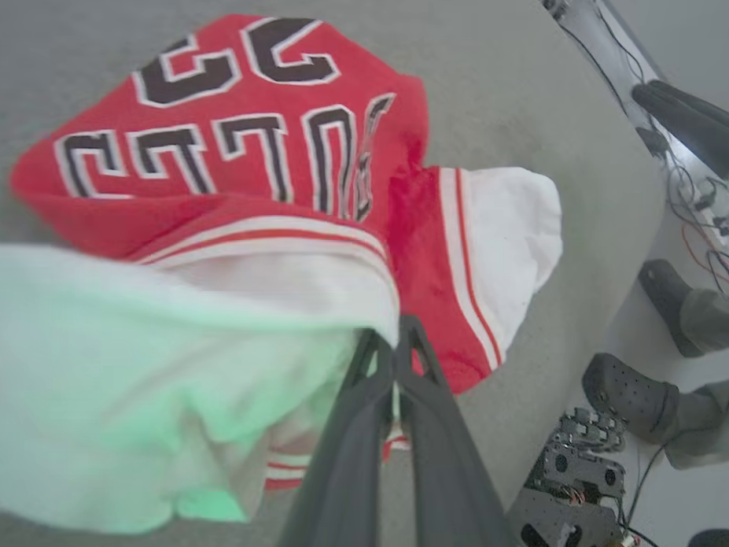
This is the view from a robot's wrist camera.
The camera depth at the spot at pixel (24,230) is 183 mm.
Measured from the camera, the spot at pixel (449,53) is 318 mm away.
Looking at the spot at pixel (582,345) and the spot at pixel (682,475), the one further back is the spot at pixel (682,475).
